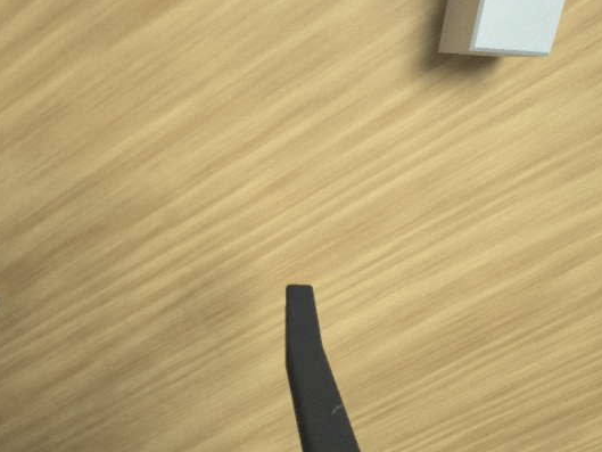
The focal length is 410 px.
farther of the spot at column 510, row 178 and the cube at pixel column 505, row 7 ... spot at column 510, row 178
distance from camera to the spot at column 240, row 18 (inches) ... 6.9
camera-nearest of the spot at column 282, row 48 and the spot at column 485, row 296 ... spot at column 282, row 48
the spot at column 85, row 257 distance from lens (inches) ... 8.2
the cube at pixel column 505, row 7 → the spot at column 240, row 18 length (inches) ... 4.1
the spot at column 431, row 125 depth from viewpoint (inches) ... 7.9
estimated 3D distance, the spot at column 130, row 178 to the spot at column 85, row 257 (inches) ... 2.0
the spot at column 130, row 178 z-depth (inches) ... 7.7
